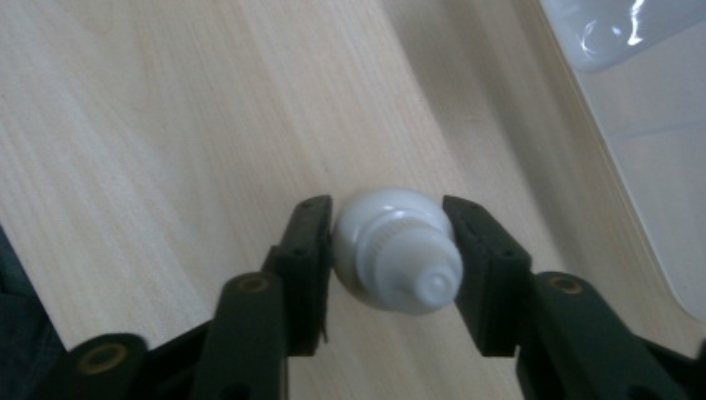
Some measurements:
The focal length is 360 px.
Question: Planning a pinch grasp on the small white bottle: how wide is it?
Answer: 30 millimeters

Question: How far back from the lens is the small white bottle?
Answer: 74 millimeters

